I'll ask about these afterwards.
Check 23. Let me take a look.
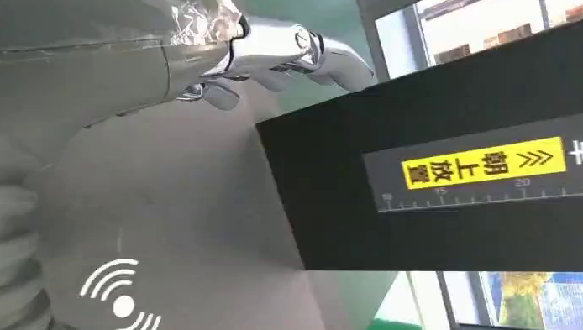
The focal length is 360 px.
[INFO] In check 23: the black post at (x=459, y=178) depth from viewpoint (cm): 26
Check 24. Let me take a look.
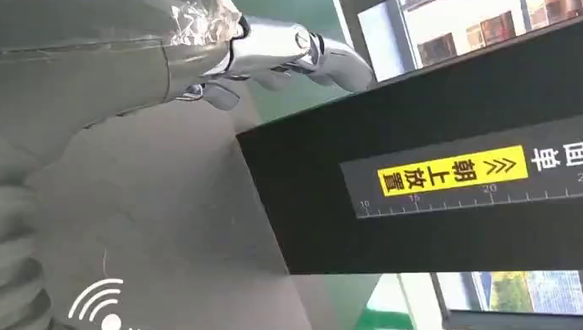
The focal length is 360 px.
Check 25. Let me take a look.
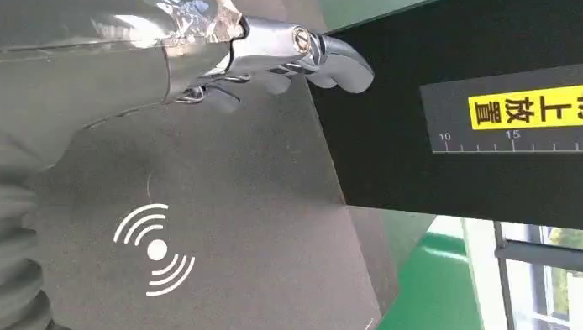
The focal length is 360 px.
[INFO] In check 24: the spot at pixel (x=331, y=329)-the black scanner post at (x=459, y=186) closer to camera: black scanner post at (x=459, y=186)
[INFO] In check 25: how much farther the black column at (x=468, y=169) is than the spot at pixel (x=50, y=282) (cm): 8
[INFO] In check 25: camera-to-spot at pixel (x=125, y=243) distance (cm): 20
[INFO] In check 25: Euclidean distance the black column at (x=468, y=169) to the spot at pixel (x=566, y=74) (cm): 8
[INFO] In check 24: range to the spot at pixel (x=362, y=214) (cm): 31
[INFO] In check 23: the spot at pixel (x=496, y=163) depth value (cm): 24
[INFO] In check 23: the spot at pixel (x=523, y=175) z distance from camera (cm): 24
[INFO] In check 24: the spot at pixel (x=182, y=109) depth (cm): 30
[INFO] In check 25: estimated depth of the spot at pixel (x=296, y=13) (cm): 30
